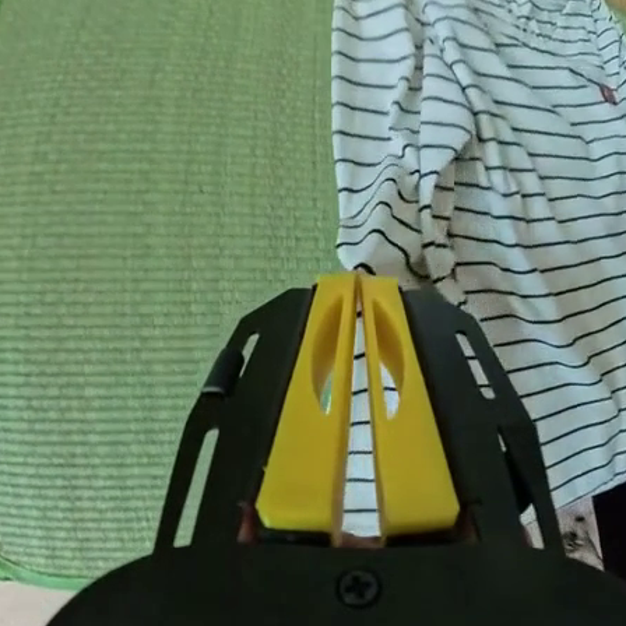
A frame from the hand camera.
[INFO] point (x=207, y=76) distance from lens: 21.2 cm
[INFO] point (x=521, y=28) camera depth: 27.5 cm
[INFO] point (x=95, y=424) depth (from camera): 18.9 cm
[INFO] measured depth of point (x=526, y=97): 26.5 cm
[INFO] point (x=426, y=533) depth from viewpoint: 6.1 cm
[INFO] point (x=597, y=248) camera distance: 27.1 cm
[INFO] point (x=513, y=24) distance from viewpoint: 27.1 cm
